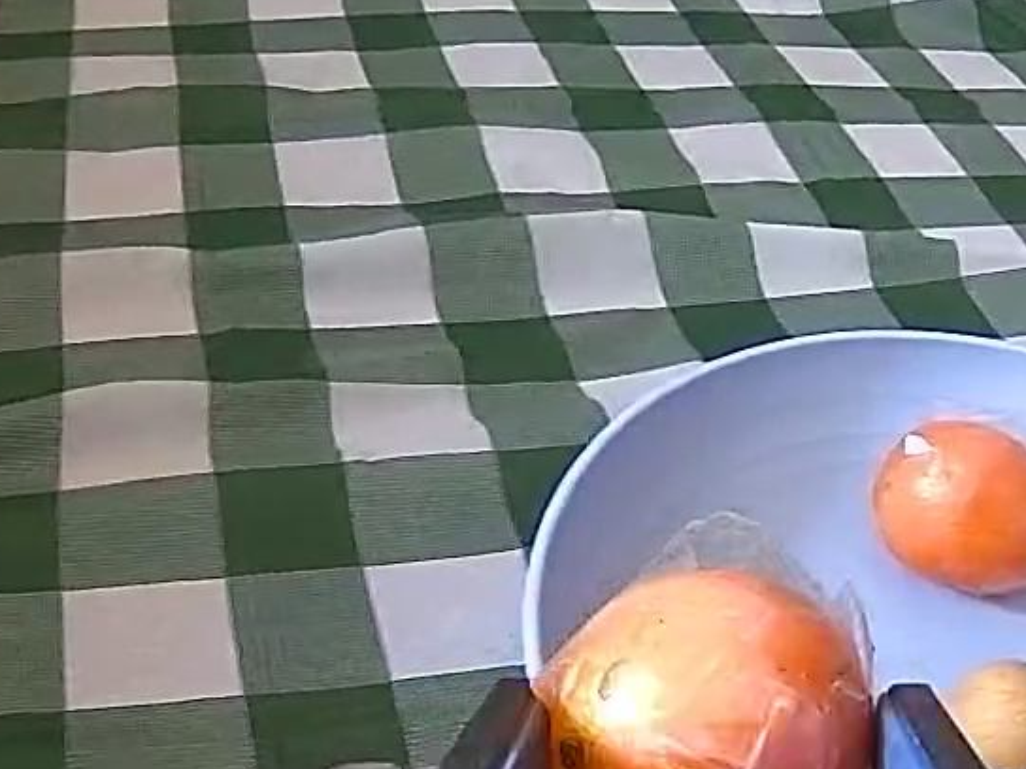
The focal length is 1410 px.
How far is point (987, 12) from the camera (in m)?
0.548
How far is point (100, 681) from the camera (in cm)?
23.7
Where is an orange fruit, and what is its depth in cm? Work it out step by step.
Position in the image: (970, 511)
Opposite edges: (942, 581), (997, 428)
Apparent size = √((997 − 942)² + (581 − 428)²) = 163 px
Actual size ≈ 3.3 cm
Distance = focal length × actual size ÷ apparent size = 1410 × 3.3 ÷ 163 = 28.5 cm
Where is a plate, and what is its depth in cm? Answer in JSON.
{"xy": [772, 434], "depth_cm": 30.9}
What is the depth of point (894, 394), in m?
0.326
